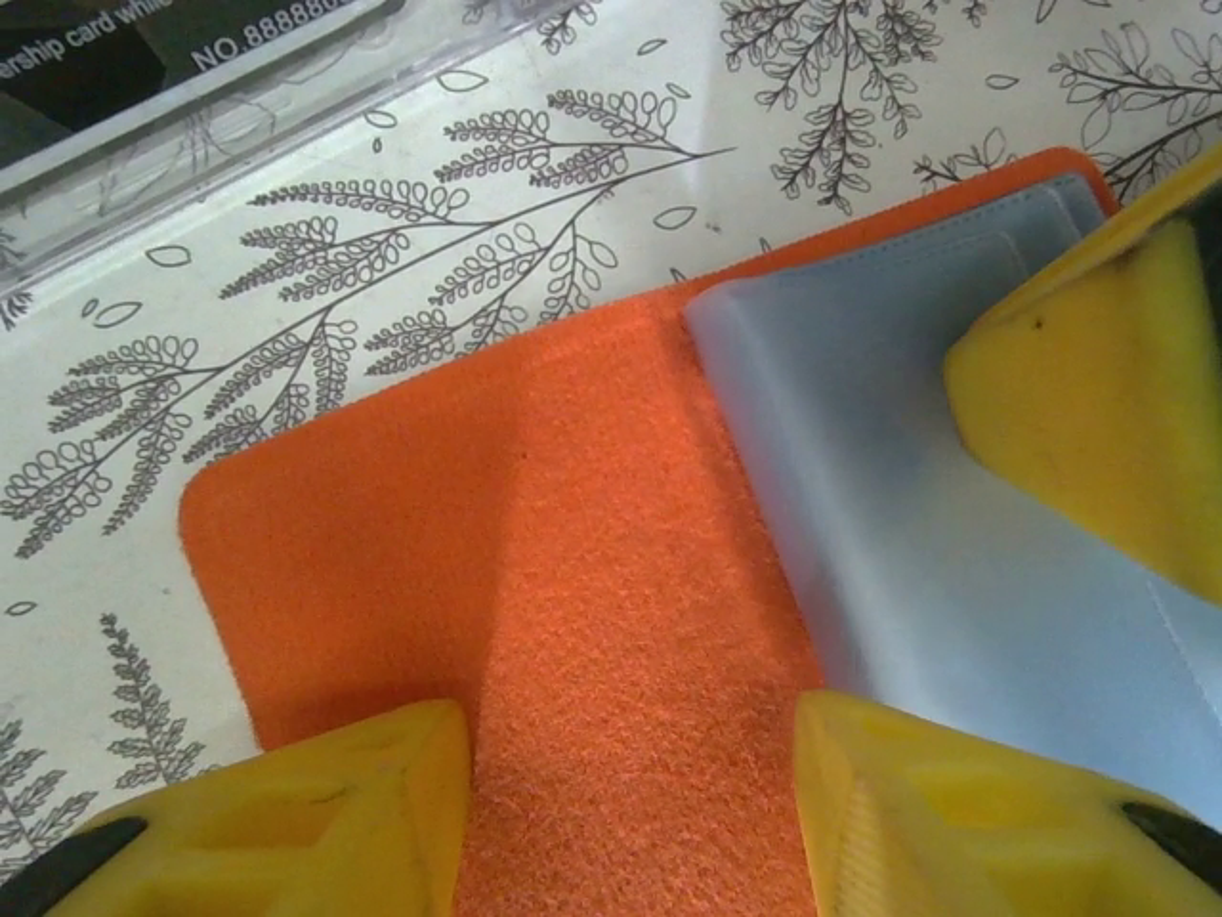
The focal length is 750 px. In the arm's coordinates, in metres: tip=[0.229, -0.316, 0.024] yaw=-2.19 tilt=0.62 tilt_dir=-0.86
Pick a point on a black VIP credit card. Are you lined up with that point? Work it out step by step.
Black VIP credit card: at (96, 71)
Going straight down, the gripper lands at: (627, 726)
Error right in the picture ≈ -0.065 m
Error up in the picture ≈ 0.081 m
Picture right, in the arm's axes = (cos(yaw), sin(yaw)) = (cos(-2.19), sin(-2.19)) = (-0.580, -0.814)
Picture up, in the arm's axes = (-sin(yaw), cos(yaw)) = (0.814, -0.580)
Move = error right × picture right + error up × picture up = -0.065 × (-0.580, -0.814) + 0.081 × (0.814, -0.580) = (0.104, 0.006) m
New position = tip + move = (0.229, -0.316) + (0.104, 0.006) = (0.333, -0.310) m
Length of the move = √(0.104² + 0.006²) = 0.104 m
Lined up (within 0.02 m)? 0.104 ≥ 0.02, so no
